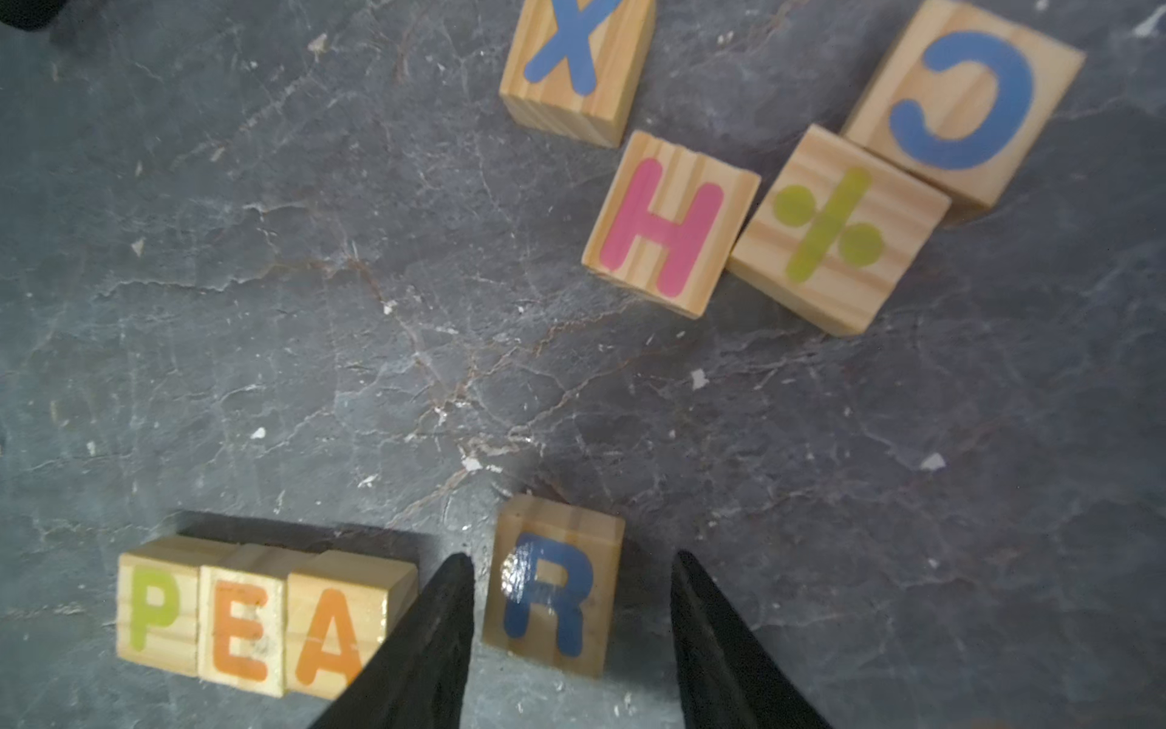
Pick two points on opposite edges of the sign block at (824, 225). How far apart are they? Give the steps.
True span ≈ 3.0 cm
Edge pixels: (769, 191), (902, 273)
Span in the image = sqrt((902 - 769)^2 + (273 - 191)^2) = 156 px
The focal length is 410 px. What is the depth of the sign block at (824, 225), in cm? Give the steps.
Depth = focal length * true span / span in the image = 410 * 3.0 / 156 = 7.9 cm
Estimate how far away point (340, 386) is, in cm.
12.2
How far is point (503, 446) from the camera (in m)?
0.112
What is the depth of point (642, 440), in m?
0.105
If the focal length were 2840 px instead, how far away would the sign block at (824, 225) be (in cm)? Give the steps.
Depth = focal length * true span / span in the image = 2840 * 3.0 / 156 = 54.6 cm
